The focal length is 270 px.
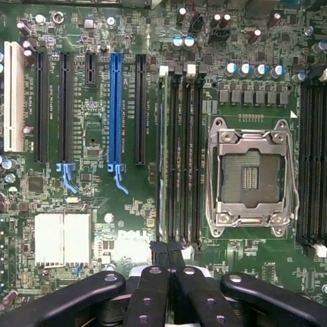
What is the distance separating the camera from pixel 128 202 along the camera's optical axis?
22.8cm

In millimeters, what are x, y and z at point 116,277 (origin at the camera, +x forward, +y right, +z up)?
(99, -17, -43)

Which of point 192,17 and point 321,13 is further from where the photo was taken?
point 321,13

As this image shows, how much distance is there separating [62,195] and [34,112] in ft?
0.243

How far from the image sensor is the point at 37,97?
21.3cm

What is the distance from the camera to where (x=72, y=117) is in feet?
0.726

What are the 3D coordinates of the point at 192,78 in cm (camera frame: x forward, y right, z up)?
(21.6, 2.3, 6.8)

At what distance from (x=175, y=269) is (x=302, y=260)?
7.02 inches

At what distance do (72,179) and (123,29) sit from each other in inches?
5.28

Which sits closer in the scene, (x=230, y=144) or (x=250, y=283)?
(x=250, y=283)

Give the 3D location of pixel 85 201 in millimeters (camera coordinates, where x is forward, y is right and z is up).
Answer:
(225, -66, -32)

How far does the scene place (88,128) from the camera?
225 millimetres

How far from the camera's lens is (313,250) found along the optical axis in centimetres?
22.3

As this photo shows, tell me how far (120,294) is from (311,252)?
0.190 metres

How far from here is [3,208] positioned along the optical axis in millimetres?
220

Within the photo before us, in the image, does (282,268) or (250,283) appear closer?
(250,283)

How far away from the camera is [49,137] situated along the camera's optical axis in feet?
0.729

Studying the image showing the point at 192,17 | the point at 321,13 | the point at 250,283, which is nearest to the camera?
the point at 250,283

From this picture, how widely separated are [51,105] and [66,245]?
116 mm

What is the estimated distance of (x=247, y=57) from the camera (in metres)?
0.234

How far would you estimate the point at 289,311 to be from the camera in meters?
0.083

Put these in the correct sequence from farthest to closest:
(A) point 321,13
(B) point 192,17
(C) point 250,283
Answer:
(A) point 321,13 > (B) point 192,17 > (C) point 250,283

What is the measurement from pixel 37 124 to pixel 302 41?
0.239 metres
